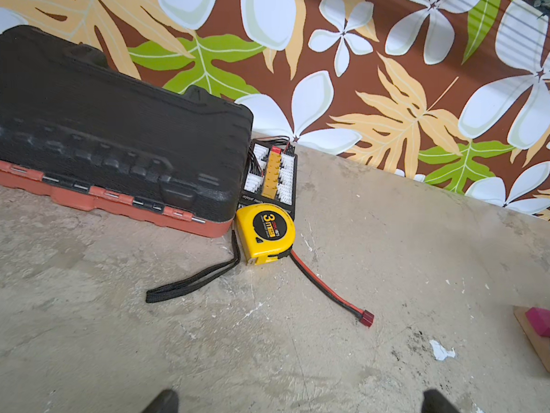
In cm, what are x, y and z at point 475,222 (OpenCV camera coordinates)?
(36.2, 2.8, 53.7)

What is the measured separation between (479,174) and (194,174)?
23.49 inches

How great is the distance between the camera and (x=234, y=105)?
1.341 feet

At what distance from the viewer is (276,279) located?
0.306m

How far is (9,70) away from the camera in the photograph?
31.2cm

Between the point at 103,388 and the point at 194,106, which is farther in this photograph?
the point at 194,106

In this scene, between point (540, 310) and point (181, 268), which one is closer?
point (181, 268)

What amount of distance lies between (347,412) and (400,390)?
5.9 cm

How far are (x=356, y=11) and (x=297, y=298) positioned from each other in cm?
38.3

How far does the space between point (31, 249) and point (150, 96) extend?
182 mm

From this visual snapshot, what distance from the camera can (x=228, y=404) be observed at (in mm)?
213

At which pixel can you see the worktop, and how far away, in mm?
[47,323], 220 mm

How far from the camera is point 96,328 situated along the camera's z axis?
0.227 meters

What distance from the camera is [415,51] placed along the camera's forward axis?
1.588 ft

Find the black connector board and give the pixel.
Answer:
(274,176)

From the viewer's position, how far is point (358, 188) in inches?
19.05

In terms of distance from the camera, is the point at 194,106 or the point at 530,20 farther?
the point at 530,20

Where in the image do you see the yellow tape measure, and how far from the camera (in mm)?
(266, 234), 308 mm

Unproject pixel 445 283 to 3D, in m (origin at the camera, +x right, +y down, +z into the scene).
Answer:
(0.221, 0.093, 0.385)

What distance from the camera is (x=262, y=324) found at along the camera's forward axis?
266 mm
